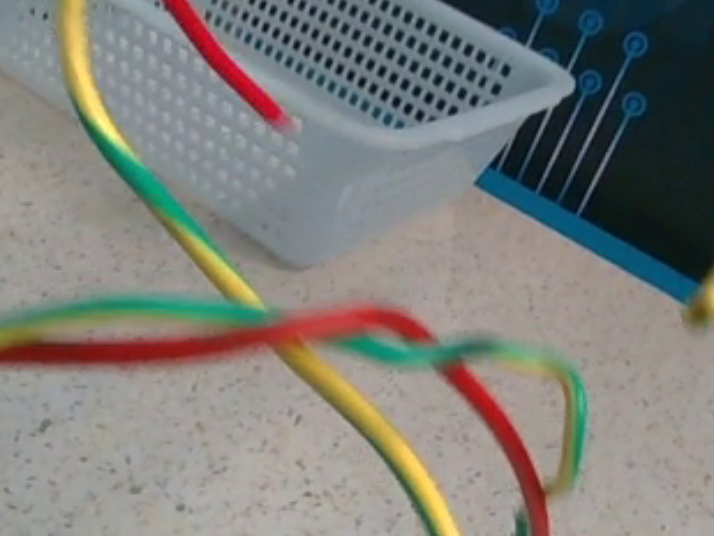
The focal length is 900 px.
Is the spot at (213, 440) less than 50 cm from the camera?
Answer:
Yes.
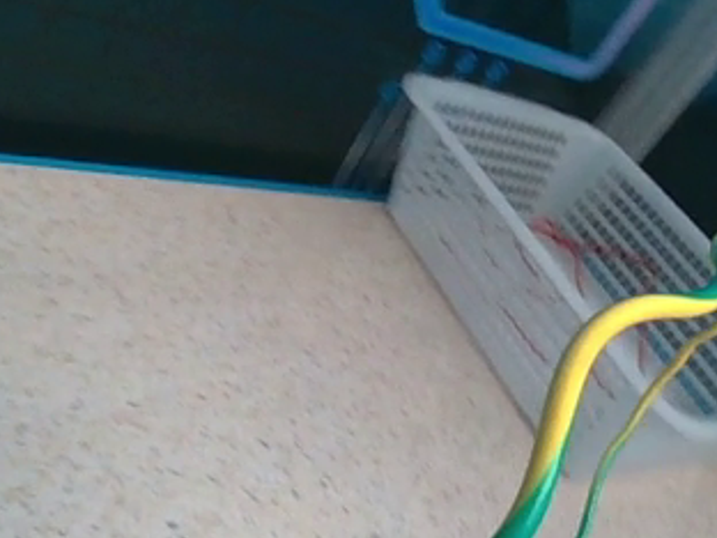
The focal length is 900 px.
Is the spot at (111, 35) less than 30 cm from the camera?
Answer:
No.
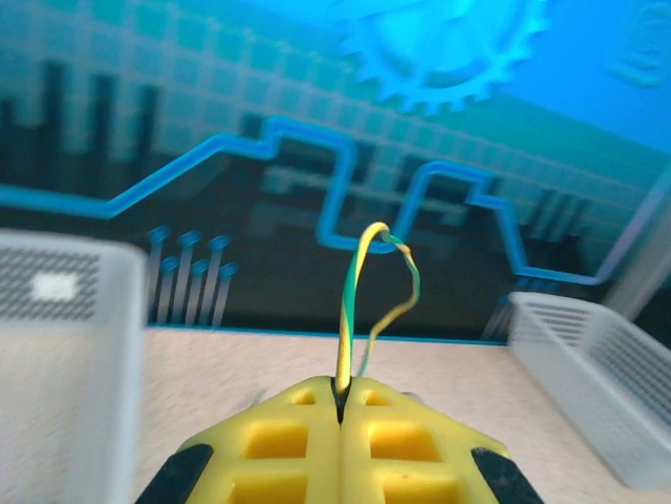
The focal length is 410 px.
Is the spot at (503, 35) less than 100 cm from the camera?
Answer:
Yes.
